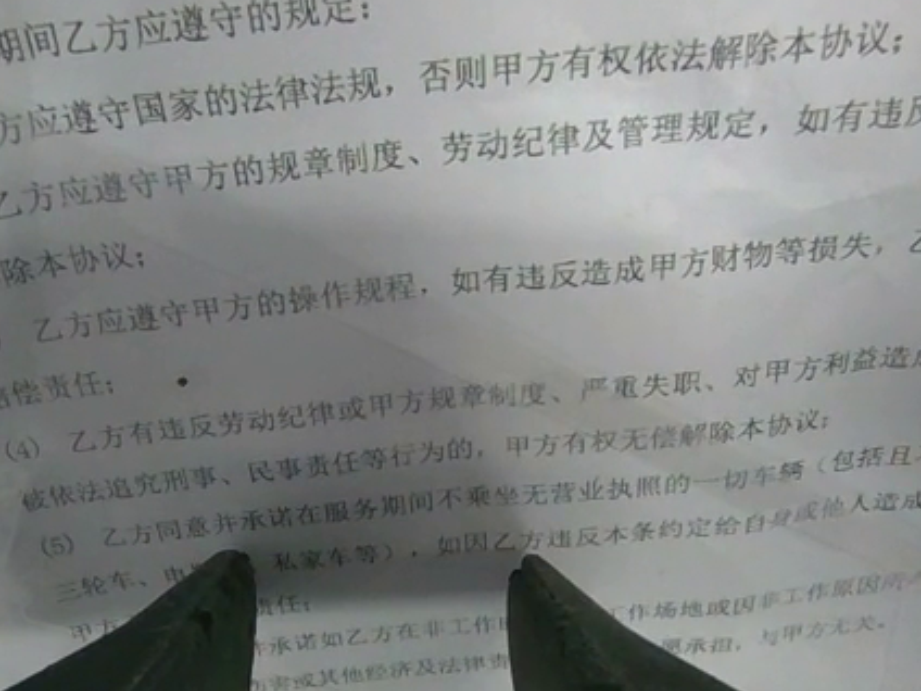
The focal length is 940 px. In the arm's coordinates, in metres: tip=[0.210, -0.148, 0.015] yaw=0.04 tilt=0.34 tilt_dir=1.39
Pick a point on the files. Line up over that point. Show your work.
Files: at (468, 257)
Going straight down, the gripper lands at: (376, 568)
Gap right in the image: about 0.012 m
Gap up in the image: about 0.052 m
Image right, in the arm's axes = (cos(yaw), sin(yaw)) = (cos(0.04), sin(0.04)) = (0.999, 0.040)
Image up, in the arm's axes = (-sin(yaw), cos(yaw)) = (-0.040, 0.999)
Move = gap right * image right + gap up * image up = 0.012 * (0.999, 0.040) + 0.052 * (-0.040, 0.999) = (0.010, 0.052) m
Goal = tip + move = (0.210, -0.148) + (0.010, 0.052) = (0.220, -0.096) m
Length of the move = sqrt(0.010^2 + 0.052^2) = 0.053 m
Already lined up (within 0.02 m)? 0.053 >= 0.02, so no
